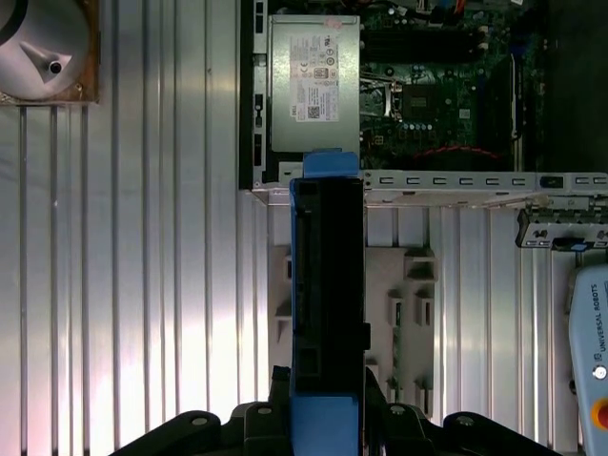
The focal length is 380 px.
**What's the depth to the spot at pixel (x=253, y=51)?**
313 mm

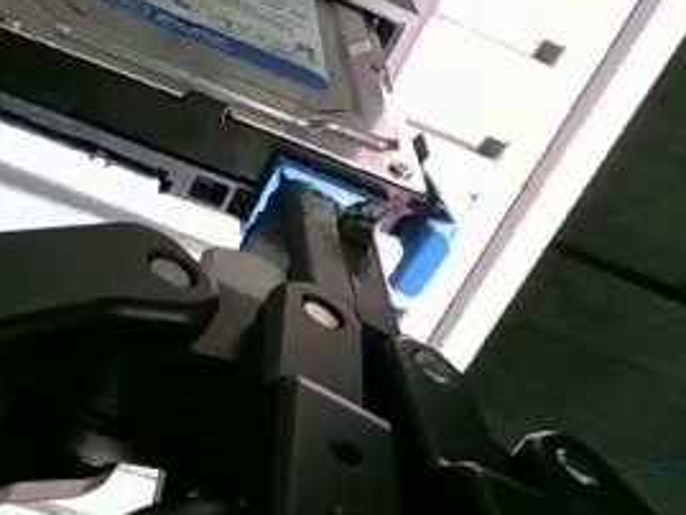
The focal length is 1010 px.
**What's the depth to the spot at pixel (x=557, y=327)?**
1453 mm

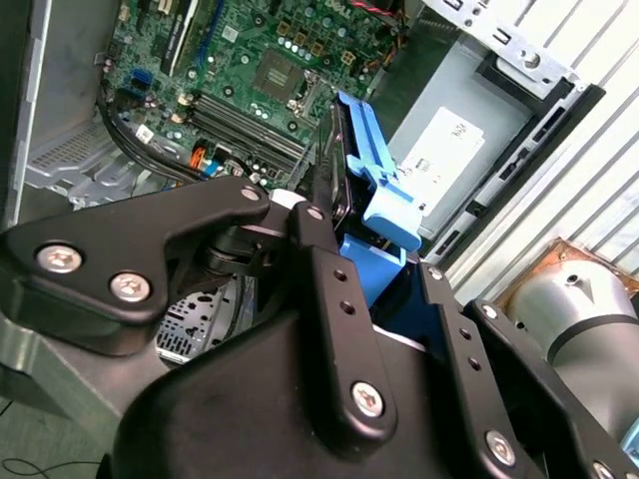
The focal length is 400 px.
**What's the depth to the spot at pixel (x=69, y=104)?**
369 mm

